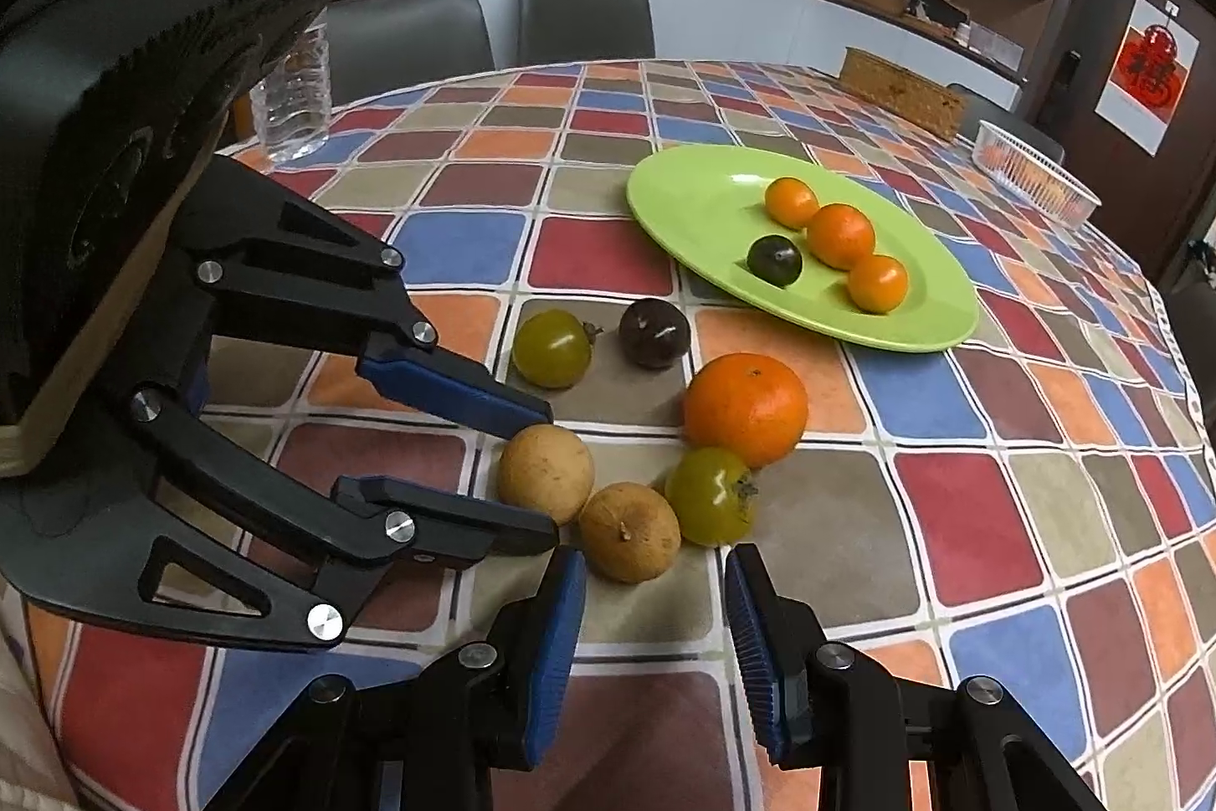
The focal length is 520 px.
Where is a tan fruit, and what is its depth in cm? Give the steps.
Position in the image: (630, 528)
Opposite edges: (606, 487), (651, 578)
Size in pixels = sqrt((651 - 606)^2 + (578 - 487)^2) = 102 px
Actual size: about 2.6 cm
Distance = focal length * actual size / size in pixels = 520 * 2.6 / 102 = 13.3 cm
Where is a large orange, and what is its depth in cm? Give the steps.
Position in the image: (746, 403)
Opposite edges: (689, 384), (804, 428)
Size in pixels = sqrt((804 - 689)^2 + (428 - 384)^2) = 123 px
Actual size: about 3.9 cm
Distance = focal length * actual size / size in pixels = 520 * 3.9 / 123 = 16.5 cm
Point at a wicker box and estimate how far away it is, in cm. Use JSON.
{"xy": [872, 79], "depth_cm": 75.7}
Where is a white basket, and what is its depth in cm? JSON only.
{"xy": [1012, 161], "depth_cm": 59.7}
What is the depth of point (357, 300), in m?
0.12
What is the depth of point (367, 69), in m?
0.61
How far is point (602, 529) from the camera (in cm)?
12.8
